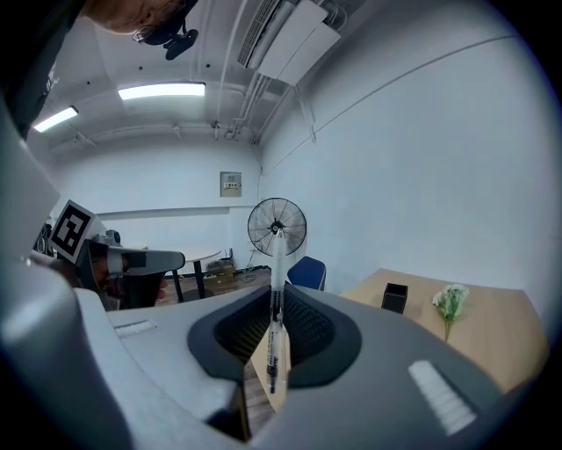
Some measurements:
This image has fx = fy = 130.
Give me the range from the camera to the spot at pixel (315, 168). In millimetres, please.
1463 mm.
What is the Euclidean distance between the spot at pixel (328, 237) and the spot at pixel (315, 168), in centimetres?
About 80.9 cm.
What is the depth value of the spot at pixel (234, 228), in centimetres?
It's roughly 278.7 cm from the lens.
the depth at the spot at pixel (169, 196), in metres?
The depth is 2.208 m.
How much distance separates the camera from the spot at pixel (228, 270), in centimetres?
The camera is 250.2 cm from the spot at pixel (228, 270).
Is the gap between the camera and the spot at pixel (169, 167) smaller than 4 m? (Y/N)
Y
